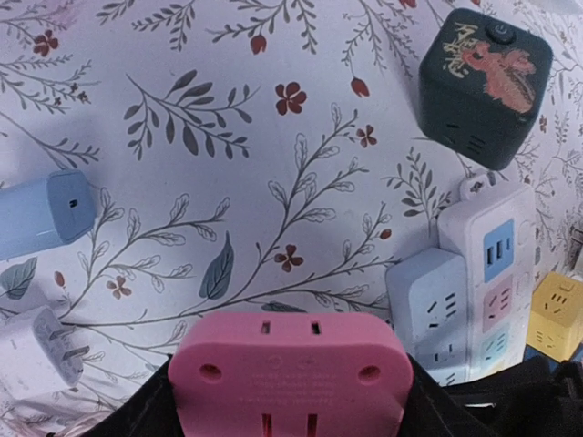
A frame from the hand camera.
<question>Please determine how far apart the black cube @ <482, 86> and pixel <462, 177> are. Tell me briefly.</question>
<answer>Close to 0.091 meters.</answer>
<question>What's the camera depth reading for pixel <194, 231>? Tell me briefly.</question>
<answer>It's about 0.141 meters away.</answer>
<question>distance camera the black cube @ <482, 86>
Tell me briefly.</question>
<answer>I'd estimate 0.103 meters.</answer>
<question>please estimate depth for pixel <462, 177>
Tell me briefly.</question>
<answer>Its depth is about 0.182 meters.</answer>
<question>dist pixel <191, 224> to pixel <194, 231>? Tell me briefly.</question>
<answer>It's about 0.004 meters.</answer>
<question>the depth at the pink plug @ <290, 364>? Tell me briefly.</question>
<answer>Depth: 0.068 meters.</answer>
